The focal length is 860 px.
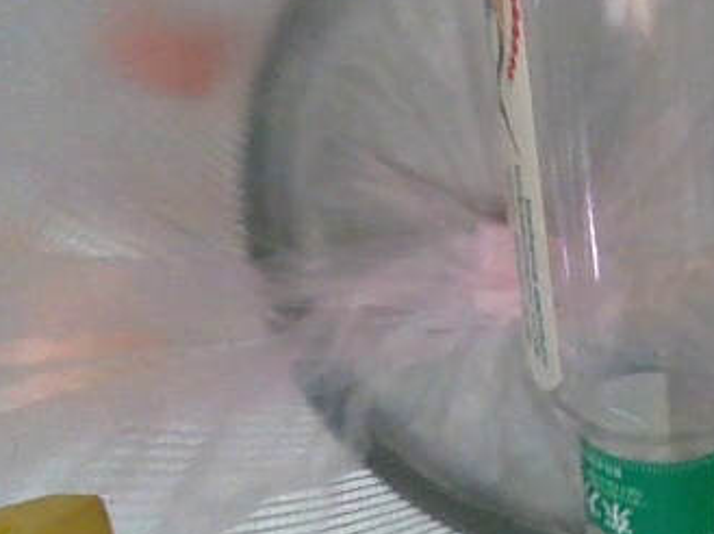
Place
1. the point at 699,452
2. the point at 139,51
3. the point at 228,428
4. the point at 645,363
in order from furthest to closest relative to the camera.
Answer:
the point at 228,428 → the point at 139,51 → the point at 645,363 → the point at 699,452

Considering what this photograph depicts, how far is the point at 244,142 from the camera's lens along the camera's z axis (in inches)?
10.53

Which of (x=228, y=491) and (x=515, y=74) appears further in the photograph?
(x=228, y=491)

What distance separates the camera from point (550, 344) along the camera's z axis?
9.54 inches

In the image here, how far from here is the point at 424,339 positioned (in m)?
0.266

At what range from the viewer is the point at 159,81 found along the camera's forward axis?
0.271 m

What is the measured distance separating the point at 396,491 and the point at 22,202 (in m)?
0.159

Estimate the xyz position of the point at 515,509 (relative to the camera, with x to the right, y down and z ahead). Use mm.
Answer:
(51, 78, 273)

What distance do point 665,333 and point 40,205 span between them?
20.8 centimetres

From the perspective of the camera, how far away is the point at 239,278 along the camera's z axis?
28.3 centimetres

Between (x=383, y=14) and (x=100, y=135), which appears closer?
(x=383, y=14)

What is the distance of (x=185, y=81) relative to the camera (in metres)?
0.268

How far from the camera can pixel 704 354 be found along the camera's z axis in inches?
9.22

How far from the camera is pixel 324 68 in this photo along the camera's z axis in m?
0.251

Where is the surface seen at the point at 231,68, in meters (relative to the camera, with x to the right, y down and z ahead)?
(-0.037, -0.060, 0.262)

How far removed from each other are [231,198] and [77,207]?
57 millimetres

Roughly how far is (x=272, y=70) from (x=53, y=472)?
17.8cm

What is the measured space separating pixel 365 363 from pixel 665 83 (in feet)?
0.416

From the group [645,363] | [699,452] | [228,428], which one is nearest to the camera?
[699,452]

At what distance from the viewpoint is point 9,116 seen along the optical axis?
29.5 centimetres

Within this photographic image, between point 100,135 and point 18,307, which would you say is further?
point 18,307

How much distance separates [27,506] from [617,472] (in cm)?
16.0

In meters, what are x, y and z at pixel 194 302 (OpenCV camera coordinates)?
(-0.053, 0.012, 0.292)
